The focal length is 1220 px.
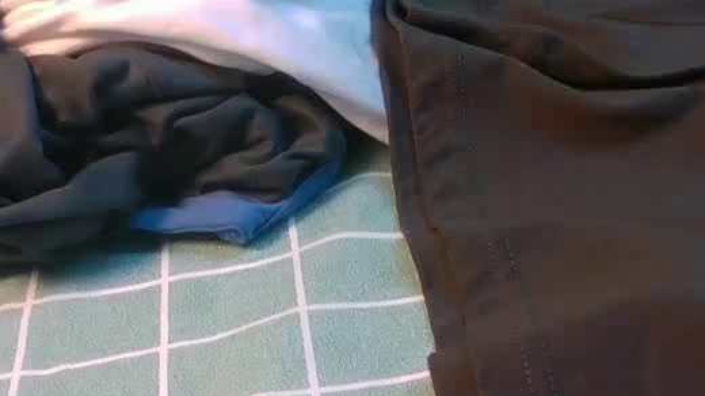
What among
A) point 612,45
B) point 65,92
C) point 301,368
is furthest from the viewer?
point 612,45

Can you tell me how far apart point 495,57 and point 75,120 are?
168 millimetres

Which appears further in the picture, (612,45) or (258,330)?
(612,45)

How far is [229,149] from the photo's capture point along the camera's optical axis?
0.453m

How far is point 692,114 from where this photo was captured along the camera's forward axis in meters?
0.471

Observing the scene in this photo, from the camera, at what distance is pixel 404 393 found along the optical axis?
36.8 cm

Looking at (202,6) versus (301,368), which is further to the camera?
(202,6)

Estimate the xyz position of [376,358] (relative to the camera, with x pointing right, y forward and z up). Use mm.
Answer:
(7, 383, -51)

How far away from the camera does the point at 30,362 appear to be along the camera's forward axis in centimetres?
40.9

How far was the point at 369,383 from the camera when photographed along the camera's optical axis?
374 millimetres

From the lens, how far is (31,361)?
1.340 feet

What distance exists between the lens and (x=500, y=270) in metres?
0.410

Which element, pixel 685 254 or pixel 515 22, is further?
pixel 515 22

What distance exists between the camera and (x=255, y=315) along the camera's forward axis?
0.412 meters

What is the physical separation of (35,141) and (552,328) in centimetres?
18.4

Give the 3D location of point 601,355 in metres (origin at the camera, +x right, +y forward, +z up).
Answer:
(0.075, 0.363, -0.047)

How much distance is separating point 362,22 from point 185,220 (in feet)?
0.371

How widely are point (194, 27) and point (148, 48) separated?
0.060ft

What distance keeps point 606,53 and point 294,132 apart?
0.465 ft

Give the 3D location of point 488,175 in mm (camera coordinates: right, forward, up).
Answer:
(52, 463, 9)

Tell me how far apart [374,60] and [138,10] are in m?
0.096

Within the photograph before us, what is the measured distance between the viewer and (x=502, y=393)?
35.7 centimetres

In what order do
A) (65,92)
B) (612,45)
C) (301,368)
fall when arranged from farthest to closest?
(612,45)
(65,92)
(301,368)
